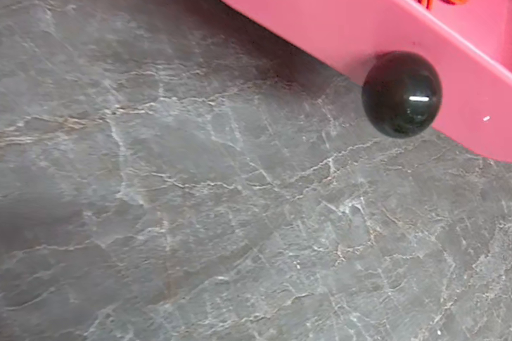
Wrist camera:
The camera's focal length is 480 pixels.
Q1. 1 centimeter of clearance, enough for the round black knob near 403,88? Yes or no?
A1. no

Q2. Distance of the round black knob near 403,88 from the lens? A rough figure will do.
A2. 17 centimeters

